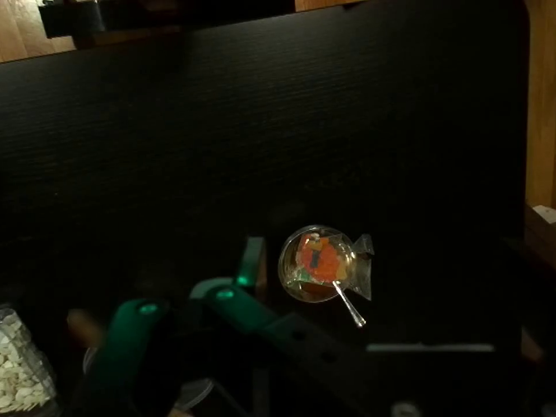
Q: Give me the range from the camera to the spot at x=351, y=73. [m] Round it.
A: 0.61
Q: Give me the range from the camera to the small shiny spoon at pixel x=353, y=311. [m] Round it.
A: 0.66
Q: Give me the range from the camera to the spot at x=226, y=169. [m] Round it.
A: 0.62
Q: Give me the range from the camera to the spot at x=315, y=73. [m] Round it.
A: 0.60
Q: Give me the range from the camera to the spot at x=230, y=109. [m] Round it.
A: 0.59
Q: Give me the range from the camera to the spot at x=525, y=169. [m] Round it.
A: 0.71
